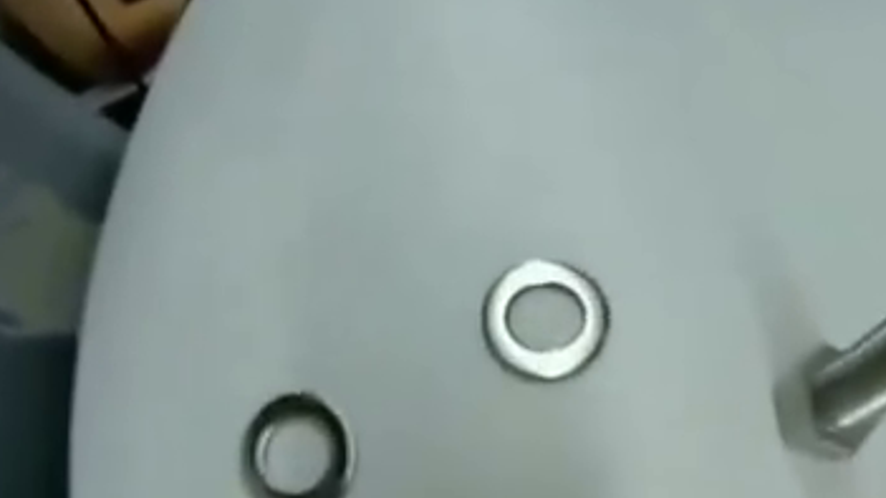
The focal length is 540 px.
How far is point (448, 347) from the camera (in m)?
0.151
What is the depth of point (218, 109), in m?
0.200
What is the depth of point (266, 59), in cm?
21.2
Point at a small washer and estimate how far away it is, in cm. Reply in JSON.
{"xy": [538, 274], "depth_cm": 15.9}
